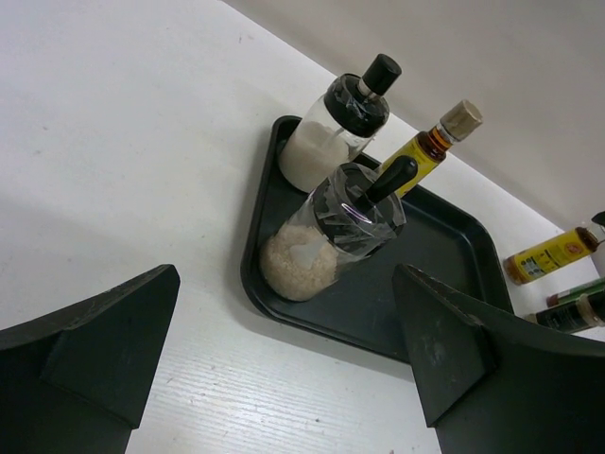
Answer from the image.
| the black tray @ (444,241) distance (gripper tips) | 389 millimetres |
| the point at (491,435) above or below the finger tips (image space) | below |
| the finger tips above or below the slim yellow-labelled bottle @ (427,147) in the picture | below |
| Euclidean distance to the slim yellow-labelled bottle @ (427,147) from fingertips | 257 millimetres |
